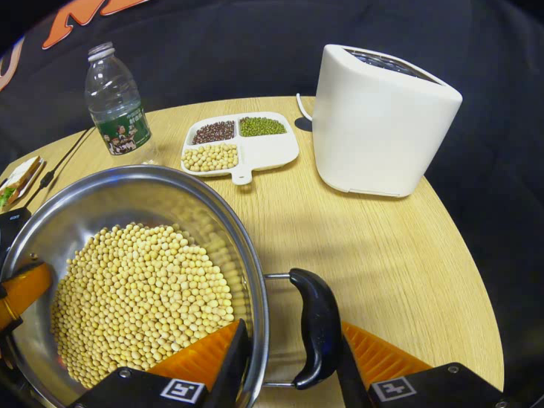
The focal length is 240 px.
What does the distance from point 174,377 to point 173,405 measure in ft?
0.077

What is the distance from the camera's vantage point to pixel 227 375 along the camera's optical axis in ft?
0.252

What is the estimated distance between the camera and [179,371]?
0.244ft

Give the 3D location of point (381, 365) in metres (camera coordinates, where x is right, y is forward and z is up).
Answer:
(0.047, 0.074, -0.075)

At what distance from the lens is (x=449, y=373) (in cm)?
5.1

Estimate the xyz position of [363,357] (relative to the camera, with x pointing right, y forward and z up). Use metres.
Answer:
(0.042, 0.084, -0.077)

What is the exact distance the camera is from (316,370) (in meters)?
0.095

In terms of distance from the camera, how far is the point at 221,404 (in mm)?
60

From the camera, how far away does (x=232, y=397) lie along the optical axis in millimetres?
73

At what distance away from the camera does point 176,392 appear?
0.178 ft

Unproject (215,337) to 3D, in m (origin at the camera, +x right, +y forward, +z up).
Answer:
(-0.031, 0.110, -0.079)

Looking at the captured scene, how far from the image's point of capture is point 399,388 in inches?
2.01

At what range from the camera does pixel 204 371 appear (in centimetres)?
7.7
